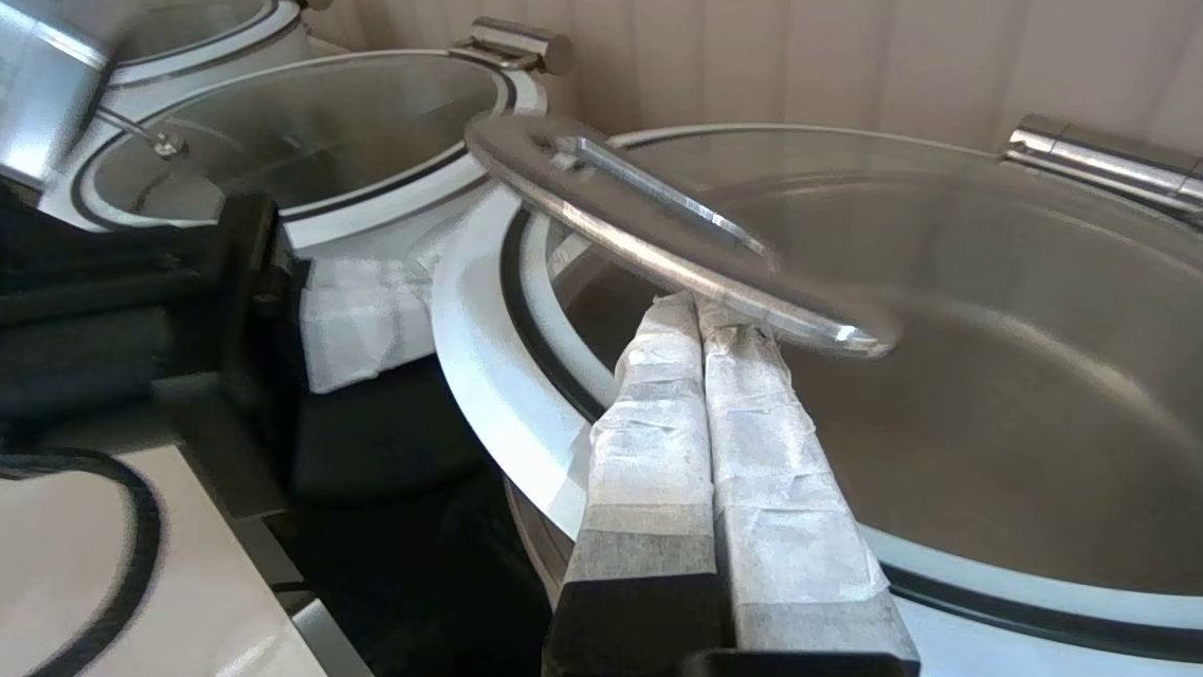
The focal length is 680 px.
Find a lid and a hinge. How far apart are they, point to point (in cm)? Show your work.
Lid: pixel (323, 130), depth ≈ 54.5 cm
Hinge: pixel (1169, 178), depth ≈ 29.6 cm
Offset in the image plane ≈ 50.8 cm
Depth offset = 54.5 - 29.6 = 24.9 cm
Distance = sqrt(offset in the image plane^2 + depth offset^2) = sqrt(50.8^2 + 24.9^2) = 56.6 cm
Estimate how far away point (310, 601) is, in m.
0.314
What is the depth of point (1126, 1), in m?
0.294
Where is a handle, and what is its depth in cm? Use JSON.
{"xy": [619, 215], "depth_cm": 13.3}
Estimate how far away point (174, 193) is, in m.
0.455
